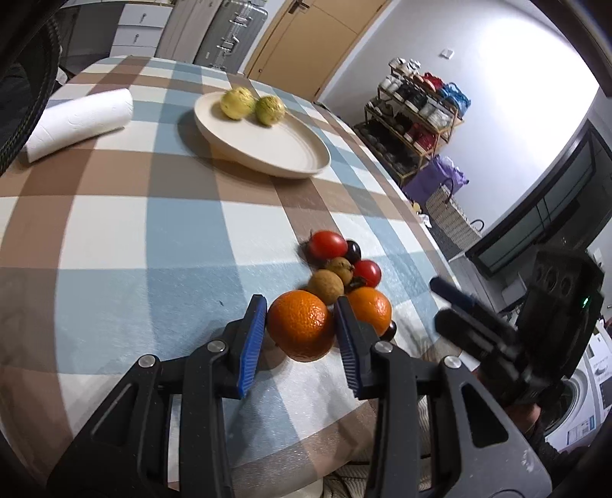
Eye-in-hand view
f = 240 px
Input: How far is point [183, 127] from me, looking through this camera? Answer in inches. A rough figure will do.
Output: 9 inches
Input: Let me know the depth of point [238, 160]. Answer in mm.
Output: 223 millimeters
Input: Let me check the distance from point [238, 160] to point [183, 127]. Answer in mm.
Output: 96 millimeters
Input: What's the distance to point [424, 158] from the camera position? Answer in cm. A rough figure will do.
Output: 145 centimeters
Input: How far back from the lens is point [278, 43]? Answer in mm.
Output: 1671 millimeters
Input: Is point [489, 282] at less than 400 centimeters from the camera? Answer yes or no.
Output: yes
